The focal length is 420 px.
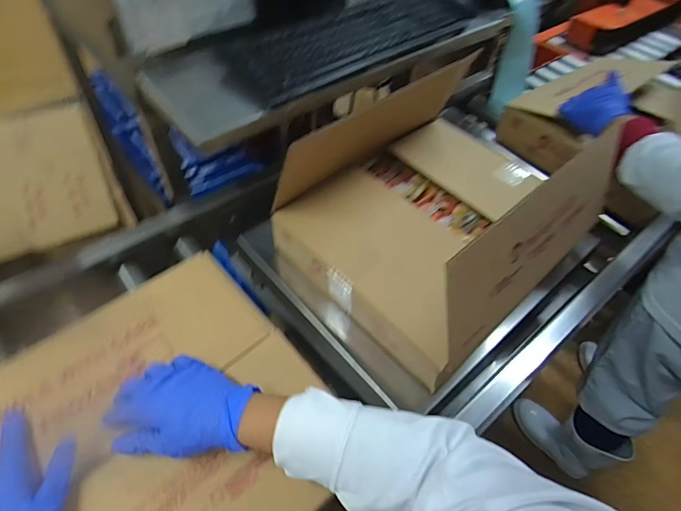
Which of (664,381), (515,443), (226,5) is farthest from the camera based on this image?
(515,443)

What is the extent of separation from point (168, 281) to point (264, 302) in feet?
0.861

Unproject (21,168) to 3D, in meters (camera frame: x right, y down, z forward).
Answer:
(-1.080, -0.294, 1.422)

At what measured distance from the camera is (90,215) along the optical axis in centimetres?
132.8

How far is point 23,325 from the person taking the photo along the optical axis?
0.612 metres

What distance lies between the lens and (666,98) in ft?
2.607

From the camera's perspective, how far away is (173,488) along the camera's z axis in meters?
0.408

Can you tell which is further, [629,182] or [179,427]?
[629,182]

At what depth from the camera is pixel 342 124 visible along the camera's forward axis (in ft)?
1.827

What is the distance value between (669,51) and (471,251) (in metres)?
1.313

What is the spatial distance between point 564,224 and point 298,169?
14.75 inches

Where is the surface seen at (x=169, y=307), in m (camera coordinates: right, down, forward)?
(-0.213, 0.065, 0.524)

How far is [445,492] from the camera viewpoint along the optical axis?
12.10 inches

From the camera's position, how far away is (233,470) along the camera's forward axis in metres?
0.418

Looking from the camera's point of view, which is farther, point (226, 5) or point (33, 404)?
point (226, 5)

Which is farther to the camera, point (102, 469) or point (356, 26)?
point (356, 26)

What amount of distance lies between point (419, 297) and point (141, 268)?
0.456 m

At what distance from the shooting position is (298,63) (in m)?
0.638

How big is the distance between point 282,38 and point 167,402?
1.801 feet

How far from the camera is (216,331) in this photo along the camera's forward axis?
50.4 cm

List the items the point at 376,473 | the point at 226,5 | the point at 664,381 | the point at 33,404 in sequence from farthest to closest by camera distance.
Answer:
the point at 664,381, the point at 226,5, the point at 33,404, the point at 376,473

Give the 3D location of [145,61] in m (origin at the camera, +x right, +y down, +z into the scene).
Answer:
(-0.300, -0.299, 0.648)

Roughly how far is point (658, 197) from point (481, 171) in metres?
0.292
